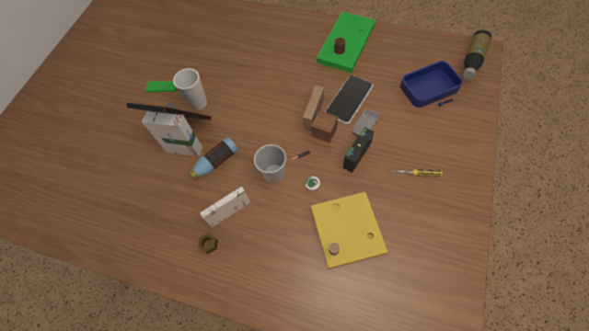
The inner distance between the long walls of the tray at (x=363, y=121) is 3.8 centimetres.
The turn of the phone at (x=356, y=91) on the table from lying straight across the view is 58°.
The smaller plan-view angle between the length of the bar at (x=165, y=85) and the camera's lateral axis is 2°.
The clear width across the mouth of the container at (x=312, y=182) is 2.7 centimetres.
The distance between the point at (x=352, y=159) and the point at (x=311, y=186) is 12.3 centimetres.
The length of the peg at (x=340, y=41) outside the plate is 3.5 centimetres.
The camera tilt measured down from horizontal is 63°.
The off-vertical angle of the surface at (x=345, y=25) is 90°.
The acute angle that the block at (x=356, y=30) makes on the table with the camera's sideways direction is 65°.
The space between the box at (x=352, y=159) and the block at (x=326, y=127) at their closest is 6.6 centimetres.
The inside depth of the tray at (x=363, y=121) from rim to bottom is 0.8 centimetres.
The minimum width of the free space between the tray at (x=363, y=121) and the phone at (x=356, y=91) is 1.7 centimetres.
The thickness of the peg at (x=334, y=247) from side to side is 2.3 centimetres.
